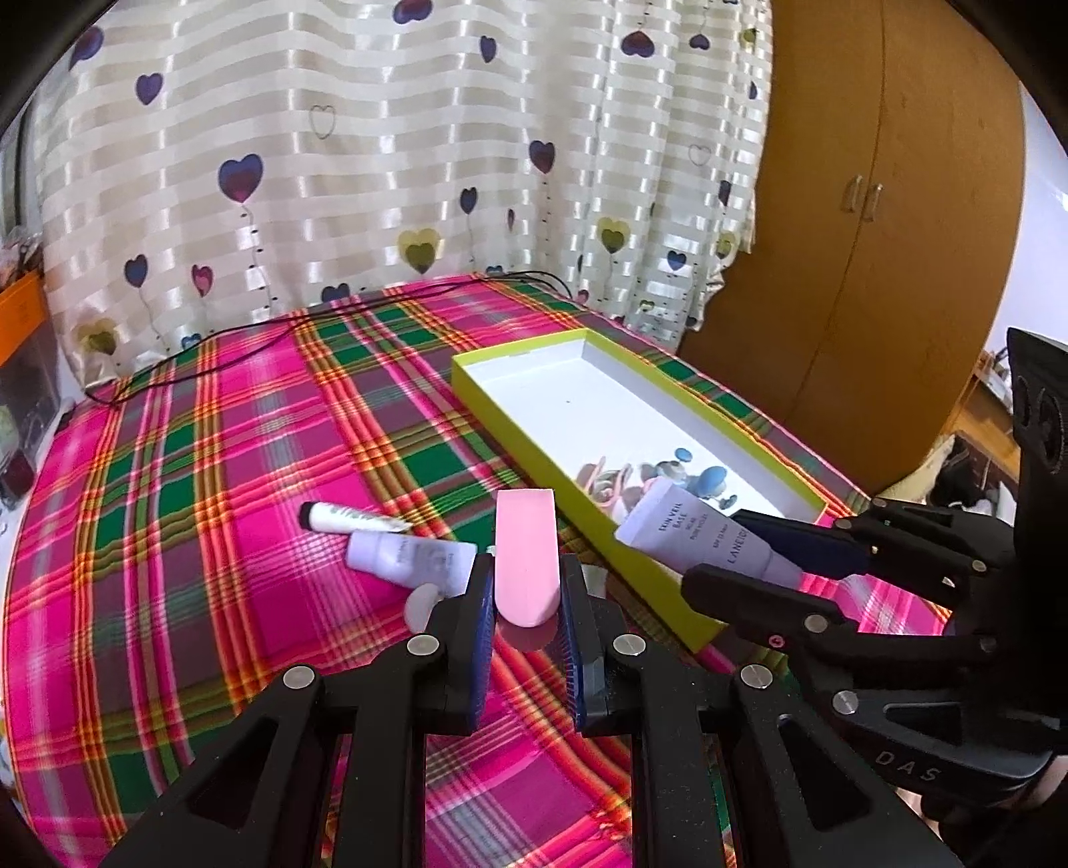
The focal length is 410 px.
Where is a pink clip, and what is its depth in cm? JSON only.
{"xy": [526, 554], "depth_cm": 11.6}
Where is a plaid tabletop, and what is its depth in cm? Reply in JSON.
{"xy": [221, 467], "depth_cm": 25.5}
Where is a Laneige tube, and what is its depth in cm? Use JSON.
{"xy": [701, 534], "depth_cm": 13.9}
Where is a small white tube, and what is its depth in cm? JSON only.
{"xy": [348, 517], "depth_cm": 21.9}
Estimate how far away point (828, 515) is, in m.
0.281
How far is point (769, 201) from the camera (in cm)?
76.5
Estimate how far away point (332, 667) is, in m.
0.169
